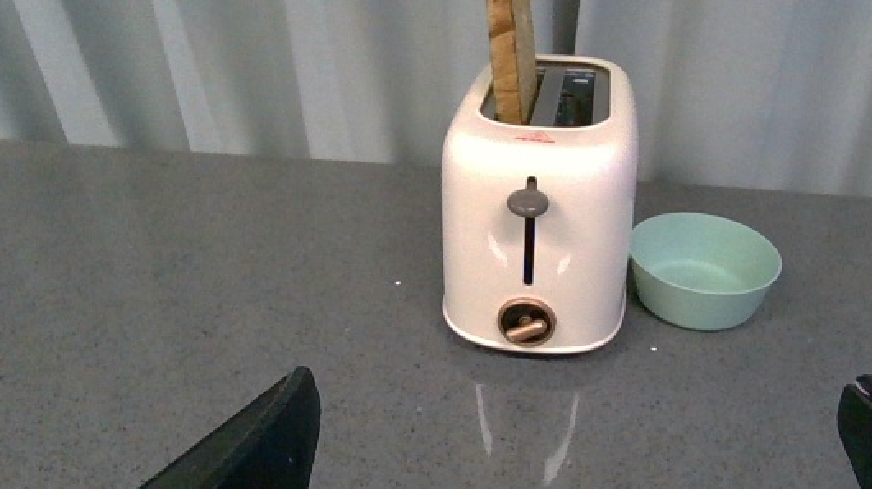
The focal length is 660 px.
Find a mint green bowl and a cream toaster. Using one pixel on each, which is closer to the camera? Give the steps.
Mint green bowl: at (703, 268), depth ≈ 57.0 cm
Cream toaster: at (539, 194), depth ≈ 36.9 cm
Depths: 36.9 < 57.0
Closer: cream toaster
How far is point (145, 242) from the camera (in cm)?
60.3
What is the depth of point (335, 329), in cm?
49.5
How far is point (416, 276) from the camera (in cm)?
55.8
